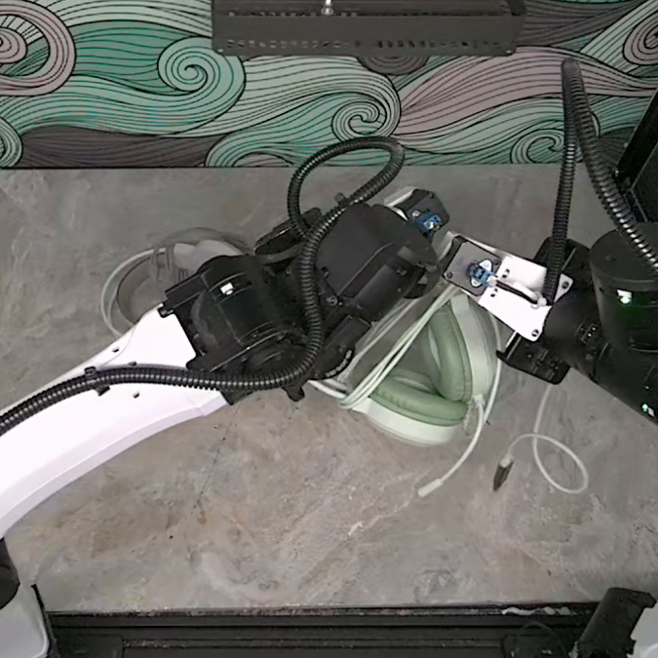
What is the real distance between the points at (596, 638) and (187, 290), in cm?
54.0
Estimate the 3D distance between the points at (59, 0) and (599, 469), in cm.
98.2
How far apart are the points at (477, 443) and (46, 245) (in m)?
0.77
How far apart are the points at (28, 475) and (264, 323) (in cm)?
16.3
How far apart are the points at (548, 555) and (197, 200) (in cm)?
73.7
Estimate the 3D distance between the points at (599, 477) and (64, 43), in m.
0.98
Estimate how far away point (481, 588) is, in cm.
80.9
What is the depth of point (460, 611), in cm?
82.0
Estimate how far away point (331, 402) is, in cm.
66.1
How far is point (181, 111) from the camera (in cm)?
118.6
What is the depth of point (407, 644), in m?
0.79
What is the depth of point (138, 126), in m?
1.25
